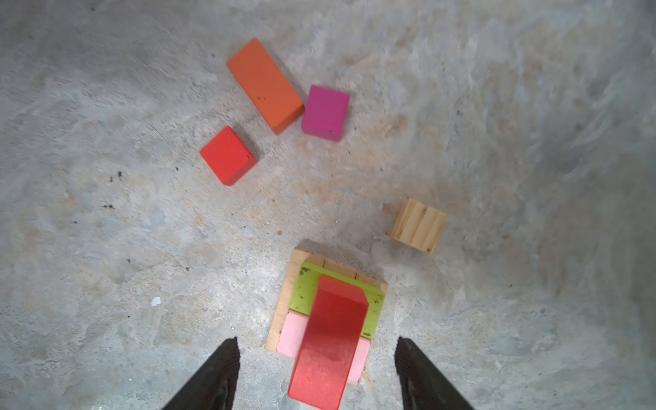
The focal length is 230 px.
If this picture were rotated 90 degrees counterclockwise, which of the small tan block seen at (420, 224) or the magenta cube seen at (326, 106) would be further left? the magenta cube
If this photo were printed on thin paper and held up to a light, would the small tan block seen at (420, 224) look to the right or left of the orange brick seen at (265, 84) when seen from the front? right
To increase the gap between the lime-green brick seen at (306, 285) and the small tan block seen at (420, 224) by moving only the lime-green brick seen at (306, 285), do I sweep it left or right in the image? left
